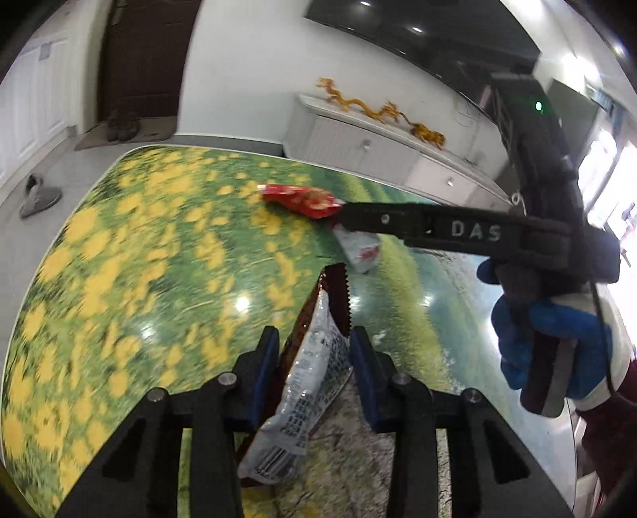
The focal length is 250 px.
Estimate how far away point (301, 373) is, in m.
0.085
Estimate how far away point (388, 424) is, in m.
0.062
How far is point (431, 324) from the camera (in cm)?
17.5
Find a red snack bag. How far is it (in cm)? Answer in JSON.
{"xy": [305, 201], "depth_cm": 19.0}
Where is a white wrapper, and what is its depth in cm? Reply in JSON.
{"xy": [360, 249], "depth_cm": 18.6}
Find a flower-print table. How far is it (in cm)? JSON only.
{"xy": [119, 246], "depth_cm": 13.1}
